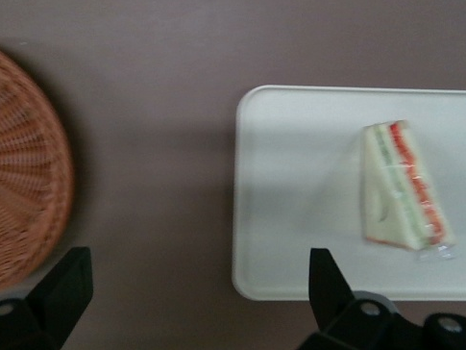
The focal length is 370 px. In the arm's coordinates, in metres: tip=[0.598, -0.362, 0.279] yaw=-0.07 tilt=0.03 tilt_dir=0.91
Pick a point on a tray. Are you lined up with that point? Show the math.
Tray: at (298, 162)
Spot straight below the gripper: (215, 145)
Error right in the picture: about 0.098 m
Error up in the picture: about -0.021 m
Picture right, in the arm's axes = (cos(yaw), sin(yaw)) = (cos(-0.07), sin(-0.07)) = (0.998, -0.070)
Picture up, in the arm's axes = (-sin(yaw), cos(yaw)) = (0.070, 0.998)
Move = error right * picture right + error up * picture up = 0.098 * (0.998, -0.070) + (-0.021) * (0.070, 0.998) = (0.096, -0.028) m
Target = tip + move = (0.598, -0.362) + (0.096, -0.028) = (0.694, -0.390) m
Distance to move = sqrt(0.096^2 + (-0.028)^2) = 0.100 m
Lined up (within 0.02 m)? 0.100 >= 0.02, so no
